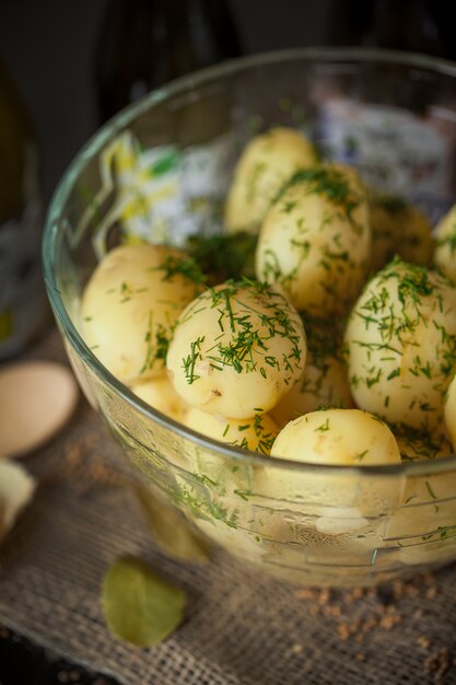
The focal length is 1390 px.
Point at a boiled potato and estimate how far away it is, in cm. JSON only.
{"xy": [317, 241], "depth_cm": 50.3}
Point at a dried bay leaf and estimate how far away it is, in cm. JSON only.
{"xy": [140, 603], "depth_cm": 53.4}
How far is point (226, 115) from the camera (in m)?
0.640
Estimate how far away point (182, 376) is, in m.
0.463
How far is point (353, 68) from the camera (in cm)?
63.0
